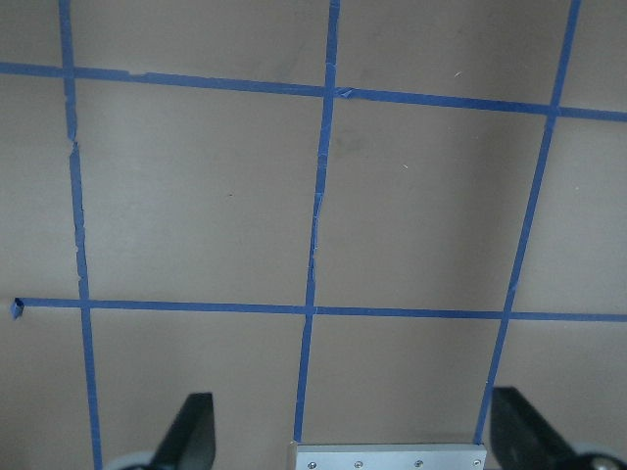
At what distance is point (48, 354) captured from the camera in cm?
50.0

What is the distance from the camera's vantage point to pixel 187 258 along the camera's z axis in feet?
1.579

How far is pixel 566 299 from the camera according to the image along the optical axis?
1.772 feet

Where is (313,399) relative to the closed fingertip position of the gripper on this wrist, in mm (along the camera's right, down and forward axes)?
(-15, 139, 389)

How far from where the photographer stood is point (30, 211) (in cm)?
45.0

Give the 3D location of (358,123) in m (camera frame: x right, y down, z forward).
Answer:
(0.043, -0.113, 0.455)

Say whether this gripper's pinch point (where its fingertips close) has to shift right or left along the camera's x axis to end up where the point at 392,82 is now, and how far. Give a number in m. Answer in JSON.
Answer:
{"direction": "right", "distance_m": 0.064}

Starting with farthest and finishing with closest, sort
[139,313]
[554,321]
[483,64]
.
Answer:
[554,321]
[139,313]
[483,64]

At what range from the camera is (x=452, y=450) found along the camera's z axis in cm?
58.7

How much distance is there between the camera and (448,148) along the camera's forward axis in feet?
1.546

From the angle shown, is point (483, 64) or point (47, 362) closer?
point (483, 64)

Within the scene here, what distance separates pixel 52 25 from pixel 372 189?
1.096 feet

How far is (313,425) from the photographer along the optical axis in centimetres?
56.1

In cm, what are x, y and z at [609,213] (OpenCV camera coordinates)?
(33.2, -2.6, 51.1)

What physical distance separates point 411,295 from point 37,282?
1.322 feet

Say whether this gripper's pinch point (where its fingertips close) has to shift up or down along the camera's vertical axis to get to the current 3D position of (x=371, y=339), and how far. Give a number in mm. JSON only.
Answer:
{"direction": "down", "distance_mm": 62}

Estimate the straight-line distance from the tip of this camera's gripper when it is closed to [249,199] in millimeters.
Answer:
332

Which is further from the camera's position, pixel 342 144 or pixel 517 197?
pixel 517 197

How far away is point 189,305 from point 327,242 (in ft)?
0.546

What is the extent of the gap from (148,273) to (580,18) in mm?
507

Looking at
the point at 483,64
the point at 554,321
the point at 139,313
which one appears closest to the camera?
the point at 483,64

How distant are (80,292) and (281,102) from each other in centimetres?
29.0

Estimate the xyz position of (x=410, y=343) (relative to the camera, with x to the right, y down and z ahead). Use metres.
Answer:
(0.114, 0.126, 0.539)

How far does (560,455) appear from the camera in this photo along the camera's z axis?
10.9 centimetres

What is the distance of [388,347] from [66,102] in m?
0.425

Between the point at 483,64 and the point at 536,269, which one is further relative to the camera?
the point at 536,269

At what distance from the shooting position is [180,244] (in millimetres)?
476
